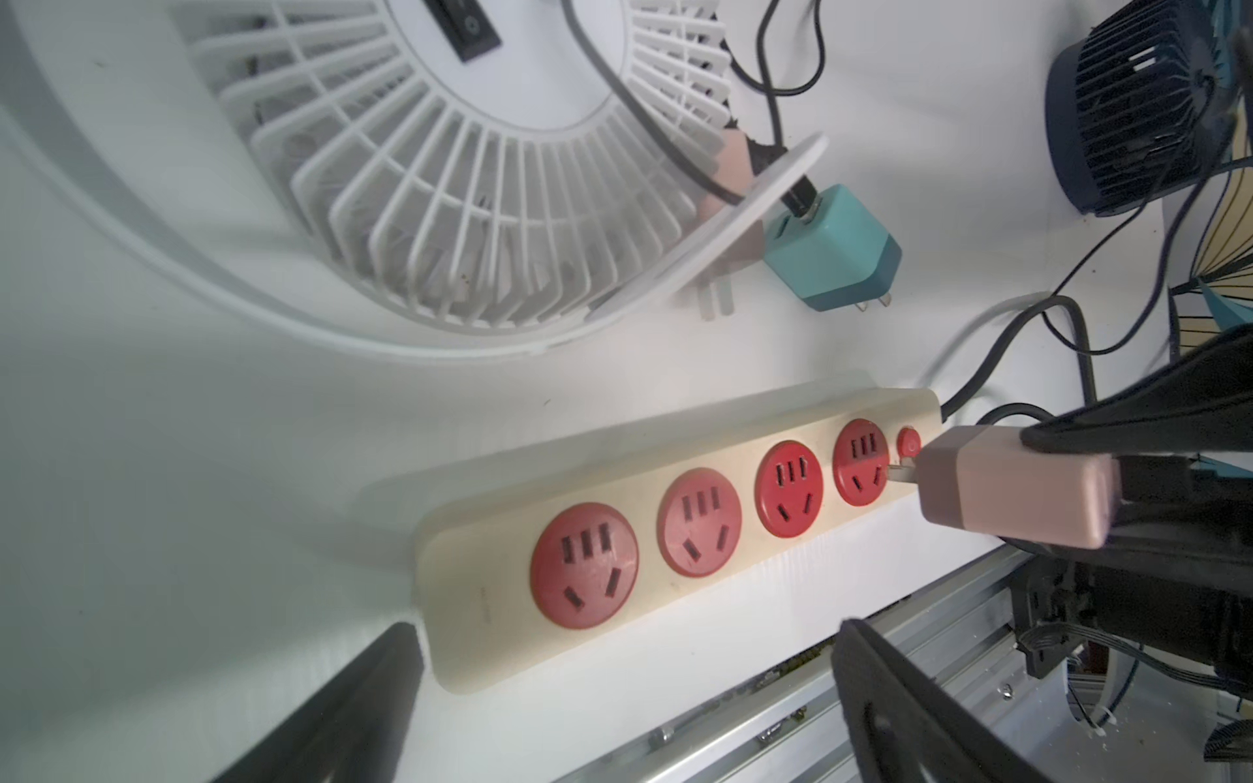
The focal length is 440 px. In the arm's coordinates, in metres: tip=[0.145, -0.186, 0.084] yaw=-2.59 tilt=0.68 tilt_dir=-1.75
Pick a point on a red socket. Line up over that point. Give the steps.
Red socket: at (860, 460)
Spot straight below the gripper: (554, 565)
Error right in the picture ≈ 0.143 m
Error up in the picture ≈ 0.021 m
Picture right, in the arm's axes = (cos(yaw), sin(yaw)) = (cos(-2.59), sin(-2.59)) = (-0.852, -0.524)
Picture up, in the arm's axes = (-sin(yaw), cos(yaw)) = (0.524, -0.852)
Move = error right × picture right + error up × picture up = 0.143 × (-0.852, -0.524) + 0.021 × (0.524, -0.852) = (-0.111, -0.093) m
Target = tip + move = (0.145, -0.186) + (-0.111, -0.093) = (0.034, -0.279) m
Length of the move = √((-0.111)² + (-0.093)²) = 0.145 m
Lined up before moving (within 0.02 m)? 0.145 ≥ 0.02, so no
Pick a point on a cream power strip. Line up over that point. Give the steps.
Cream power strip: at (475, 563)
Spot straight below the gripper: (554, 565)
Error right in the picture ≈ -0.023 m
Error up in the picture ≈ 0.004 m
Picture right, in the arm's axes = (cos(yaw), sin(yaw)) = (cos(-2.59), sin(-2.59)) = (-0.852, -0.524)
Picture up, in the arm's axes = (-sin(yaw), cos(yaw)) = (0.524, -0.852)
Move = error right × picture right + error up × picture up = -0.023 × (-0.852, -0.524) + 0.004 × (0.524, -0.852) = (0.022, 0.009) m
Target = tip + move = (0.145, -0.186) + (0.022, 0.009) = (0.167, -0.177) m
Length of the move = √(0.022² + 0.009²) = 0.024 m
Lined up before moving (within 0.02 m)? 0.024 ≥ 0.02, so no
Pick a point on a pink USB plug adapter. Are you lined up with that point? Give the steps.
Pink USB plug adapter: at (1004, 495)
Spot straight below the gripper: (554, 565)
Error right in the picture ≈ 0.126 m
Error up in the picture ≈ 0.019 m
Picture right, in the arm's axes = (cos(yaw), sin(yaw)) = (cos(-2.59), sin(-2.59)) = (-0.852, -0.524)
Picture up, in the arm's axes = (-sin(yaw), cos(yaw)) = (0.524, -0.852)
Move = error right × picture right + error up × picture up = 0.126 × (-0.852, -0.524) + 0.019 × (0.524, -0.852) = (-0.097, -0.082) m
Target = tip + move = (0.145, -0.186) + (-0.097, -0.082) = (0.048, -0.268) m
Length of the move = √((-0.097)² + (-0.082)²) = 0.127 m
Lined up (within 0.02 m)? 0.127 ≥ 0.02, so no
